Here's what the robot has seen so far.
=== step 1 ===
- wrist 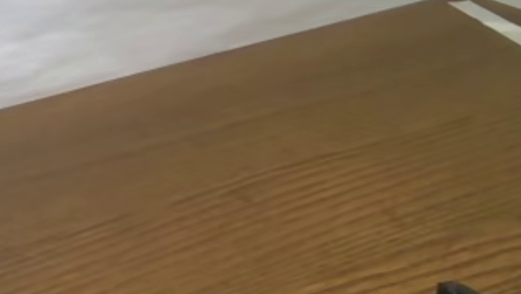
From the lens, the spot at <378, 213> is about 39.8cm away.
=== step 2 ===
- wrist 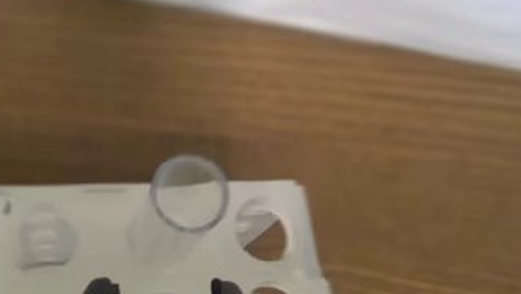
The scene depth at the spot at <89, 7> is 27.7cm.
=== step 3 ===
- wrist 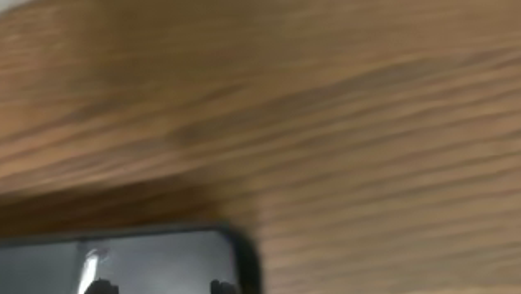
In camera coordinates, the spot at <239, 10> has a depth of 29.9cm.
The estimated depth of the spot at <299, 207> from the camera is 29.6cm.
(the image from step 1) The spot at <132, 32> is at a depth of 60.6cm.
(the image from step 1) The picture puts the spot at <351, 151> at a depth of 46.7cm.
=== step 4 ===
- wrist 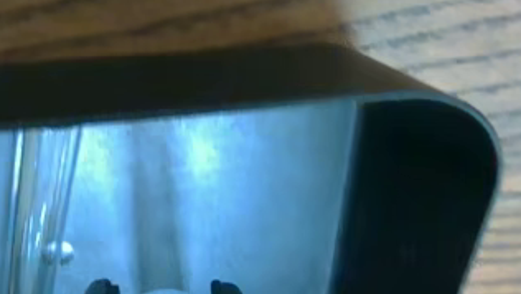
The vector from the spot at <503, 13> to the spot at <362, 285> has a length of 7.8cm.
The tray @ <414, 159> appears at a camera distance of 12.7cm.
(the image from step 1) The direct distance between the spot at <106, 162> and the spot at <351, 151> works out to 21.3cm.
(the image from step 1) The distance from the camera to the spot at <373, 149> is 46.5cm.
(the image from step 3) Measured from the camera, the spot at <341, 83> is 30.2cm away.
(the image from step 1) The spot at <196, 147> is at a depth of 48.3cm.
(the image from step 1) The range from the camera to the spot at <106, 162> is 47.4cm.
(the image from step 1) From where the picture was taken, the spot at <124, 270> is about 35.7cm away.
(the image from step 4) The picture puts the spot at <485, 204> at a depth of 10.7cm.
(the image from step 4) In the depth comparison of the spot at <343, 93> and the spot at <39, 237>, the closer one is the spot at <343, 93>.
